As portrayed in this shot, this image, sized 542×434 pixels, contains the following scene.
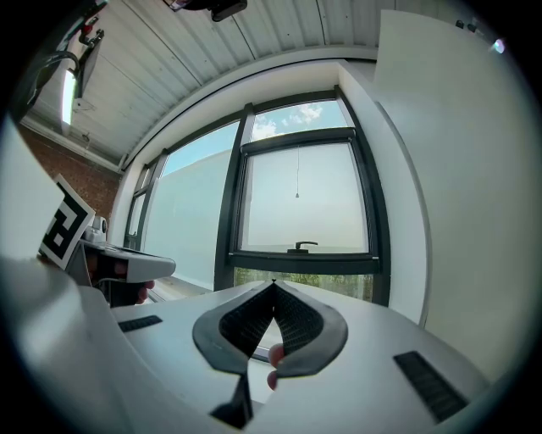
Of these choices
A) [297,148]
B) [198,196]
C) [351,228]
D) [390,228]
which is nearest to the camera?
[390,228]

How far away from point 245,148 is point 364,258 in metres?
1.052

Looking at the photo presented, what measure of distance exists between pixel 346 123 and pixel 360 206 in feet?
2.356

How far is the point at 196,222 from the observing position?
100.2cm

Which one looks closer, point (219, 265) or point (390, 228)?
point (390, 228)

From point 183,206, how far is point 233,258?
83.2 centimetres

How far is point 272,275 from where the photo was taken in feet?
2.385

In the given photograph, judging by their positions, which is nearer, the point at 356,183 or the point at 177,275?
the point at 356,183

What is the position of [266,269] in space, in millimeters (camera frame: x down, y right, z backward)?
(291, -42, -680)

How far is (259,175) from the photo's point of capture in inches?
36.28

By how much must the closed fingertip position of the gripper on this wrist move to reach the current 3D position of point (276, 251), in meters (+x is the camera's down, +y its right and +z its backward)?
(0.148, 0.022, -0.643)

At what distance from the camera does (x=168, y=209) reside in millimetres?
1219

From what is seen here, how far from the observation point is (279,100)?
103.7 centimetres

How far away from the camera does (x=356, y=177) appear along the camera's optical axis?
68.7 centimetres

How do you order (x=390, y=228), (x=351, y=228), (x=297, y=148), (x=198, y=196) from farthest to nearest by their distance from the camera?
1. (x=198, y=196)
2. (x=297, y=148)
3. (x=351, y=228)
4. (x=390, y=228)

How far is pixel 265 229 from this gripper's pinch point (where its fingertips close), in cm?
70.1

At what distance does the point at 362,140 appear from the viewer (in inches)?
24.74

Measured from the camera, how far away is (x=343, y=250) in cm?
63.7

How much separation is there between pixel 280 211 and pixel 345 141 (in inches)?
25.46

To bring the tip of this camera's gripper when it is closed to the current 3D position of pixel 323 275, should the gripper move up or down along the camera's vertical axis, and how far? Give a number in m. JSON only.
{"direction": "down", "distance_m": 0.275}

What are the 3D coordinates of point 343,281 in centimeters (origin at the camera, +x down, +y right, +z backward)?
(36.4, 39.5, -63.0)

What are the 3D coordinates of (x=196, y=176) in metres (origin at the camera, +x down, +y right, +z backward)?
(-0.419, -0.794, -1.151)

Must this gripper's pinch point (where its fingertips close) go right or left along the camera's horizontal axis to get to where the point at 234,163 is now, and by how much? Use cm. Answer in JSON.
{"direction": "left", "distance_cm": 28.8}

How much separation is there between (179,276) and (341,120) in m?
1.990

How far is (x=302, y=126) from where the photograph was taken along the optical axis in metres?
0.935

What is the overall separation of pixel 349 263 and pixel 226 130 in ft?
5.423
